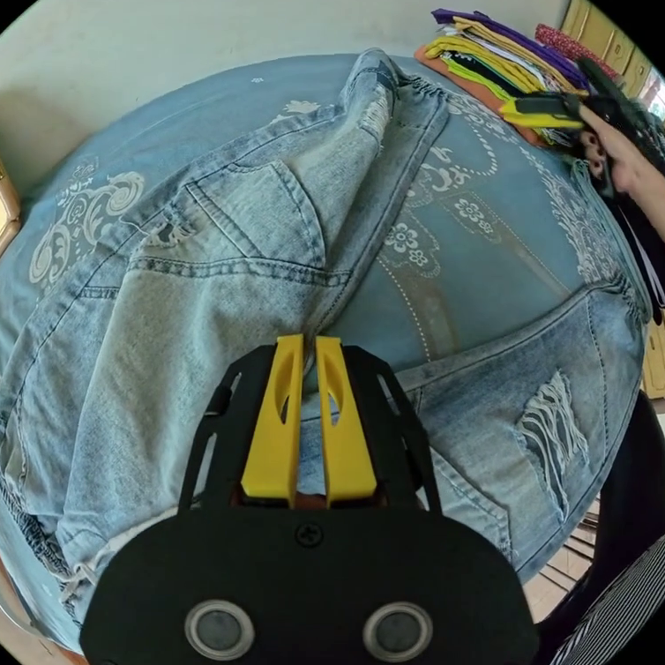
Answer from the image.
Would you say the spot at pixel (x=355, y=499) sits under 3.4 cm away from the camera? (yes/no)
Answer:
no
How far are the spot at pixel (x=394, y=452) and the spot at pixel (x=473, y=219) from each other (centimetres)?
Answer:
The vector from the spot at pixel (x=394, y=452) to the spot at pixel (x=473, y=219) has a length of 28.8 cm.
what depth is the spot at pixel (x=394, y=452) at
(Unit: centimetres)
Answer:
The image puts the spot at pixel (x=394, y=452) at a depth of 7.0 cm.
